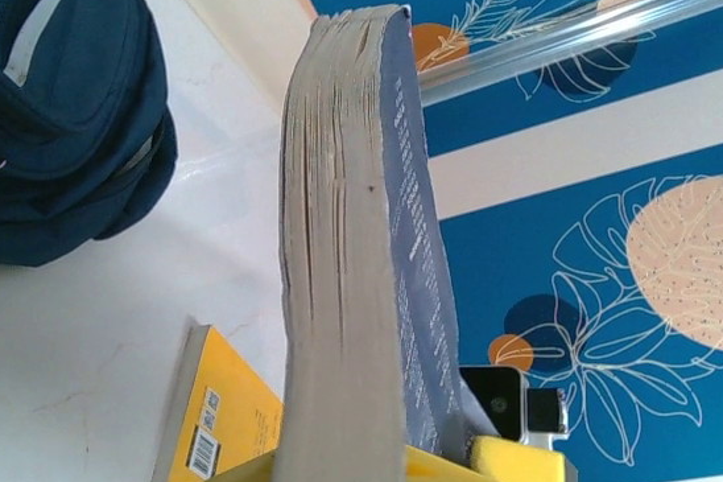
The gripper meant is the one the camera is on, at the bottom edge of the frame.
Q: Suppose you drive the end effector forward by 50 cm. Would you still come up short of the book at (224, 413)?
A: No.
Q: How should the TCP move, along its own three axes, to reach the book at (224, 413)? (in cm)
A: 10.5 to the left, 22.7 down and 27.8 forward
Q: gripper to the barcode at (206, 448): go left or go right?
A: left
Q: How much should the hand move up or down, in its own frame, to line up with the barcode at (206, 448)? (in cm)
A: 22.9 down
